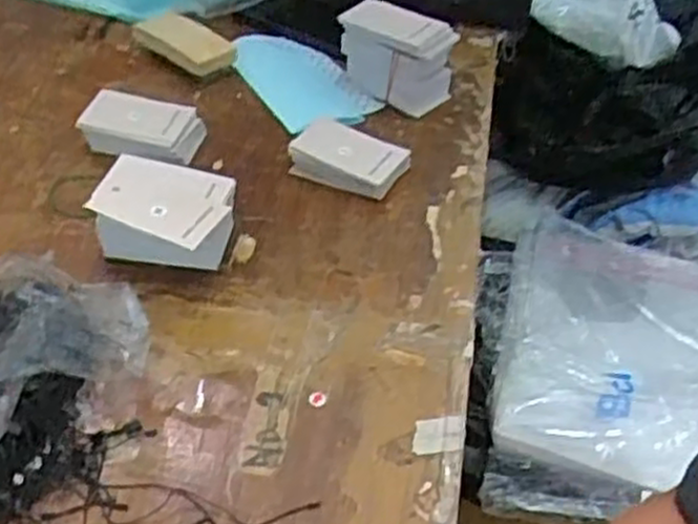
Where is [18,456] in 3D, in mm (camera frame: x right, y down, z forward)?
(-173, 102, 426)

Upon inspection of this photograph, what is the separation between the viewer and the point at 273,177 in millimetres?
655

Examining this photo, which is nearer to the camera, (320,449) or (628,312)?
(320,449)

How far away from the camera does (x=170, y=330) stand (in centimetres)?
52.1

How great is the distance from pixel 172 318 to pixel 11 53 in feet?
1.277

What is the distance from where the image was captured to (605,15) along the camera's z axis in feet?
4.029

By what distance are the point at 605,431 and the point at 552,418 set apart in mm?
60

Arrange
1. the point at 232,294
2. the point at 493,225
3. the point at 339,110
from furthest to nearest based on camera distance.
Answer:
the point at 493,225
the point at 339,110
the point at 232,294

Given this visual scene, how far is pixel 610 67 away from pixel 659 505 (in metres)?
0.964

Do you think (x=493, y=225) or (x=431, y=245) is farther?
(x=493, y=225)

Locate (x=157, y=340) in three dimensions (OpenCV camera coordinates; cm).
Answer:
(-11.9, 4.9, 51.2)

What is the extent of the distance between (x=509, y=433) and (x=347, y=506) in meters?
0.541

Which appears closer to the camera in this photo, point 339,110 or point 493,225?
point 339,110

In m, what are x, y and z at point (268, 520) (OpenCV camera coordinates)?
(-0.042, 0.134, 0.423)

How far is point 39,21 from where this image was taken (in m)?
0.827

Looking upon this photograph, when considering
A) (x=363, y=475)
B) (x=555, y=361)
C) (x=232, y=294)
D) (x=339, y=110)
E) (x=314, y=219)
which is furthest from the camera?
(x=555, y=361)

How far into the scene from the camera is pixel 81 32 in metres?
0.822

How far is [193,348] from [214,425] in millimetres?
62

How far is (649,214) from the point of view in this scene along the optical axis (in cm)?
123.2

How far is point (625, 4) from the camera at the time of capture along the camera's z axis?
1.225 meters

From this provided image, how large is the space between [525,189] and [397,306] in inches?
33.46

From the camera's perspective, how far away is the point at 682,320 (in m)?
1.063

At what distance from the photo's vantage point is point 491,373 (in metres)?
1.014
